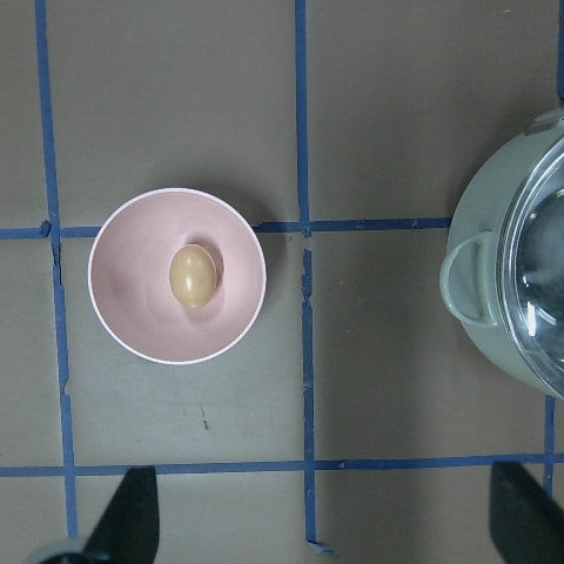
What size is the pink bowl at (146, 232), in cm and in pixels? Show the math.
Real size: about 14.8 cm
Edges: (88, 276), (264, 276)
Size in pixels = 264 - 88 = 176 px
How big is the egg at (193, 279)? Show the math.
Real size: about 5.7 cm
Edges: (193, 244), (193, 308)
Size in pixels = 308 - 244 = 64 px
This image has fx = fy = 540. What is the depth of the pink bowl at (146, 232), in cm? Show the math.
Distance = focal length * real size / size in pixels = 540 * 14.8 / 176 = 45.4 cm
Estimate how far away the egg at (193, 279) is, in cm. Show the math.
Distance = focal length * real size / size in pixels = 540 * 5.7 / 64 = 48.1 cm
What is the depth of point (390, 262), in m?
0.525
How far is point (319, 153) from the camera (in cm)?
51.4
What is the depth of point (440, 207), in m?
0.520
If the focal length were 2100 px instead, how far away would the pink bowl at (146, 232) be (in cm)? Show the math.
Distance = focal length * real size / size in pixels = 2100 * 14.8 / 176 = 176.6 cm
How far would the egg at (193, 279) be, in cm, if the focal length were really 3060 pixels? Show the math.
Distance = focal length * real size / size in pixels = 3060 * 5.7 / 64 = 272.5 cm
